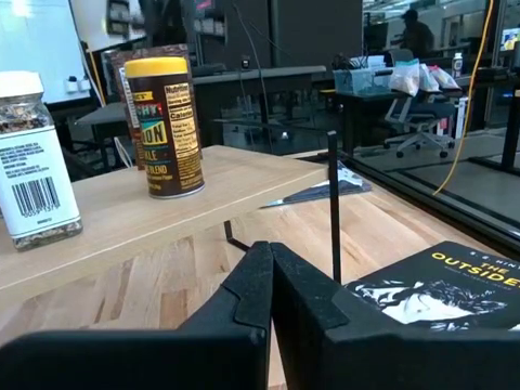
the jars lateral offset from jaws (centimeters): left by 15.1
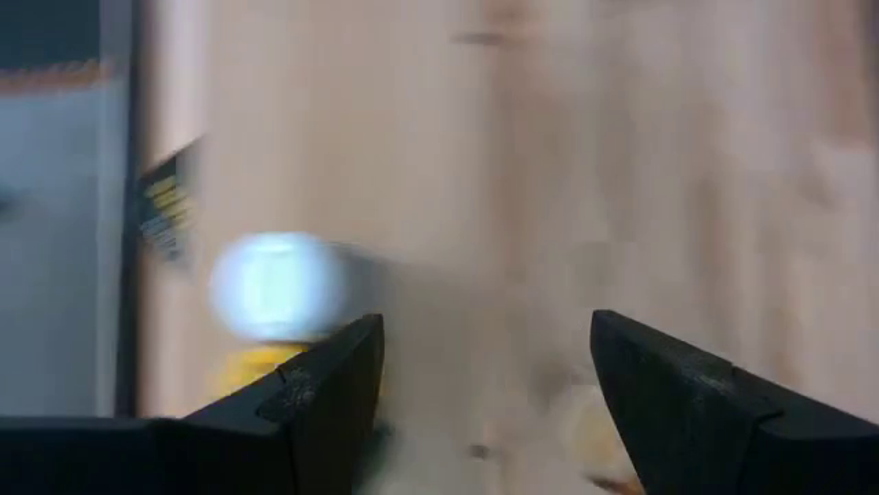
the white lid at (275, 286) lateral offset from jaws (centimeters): left by 11.6
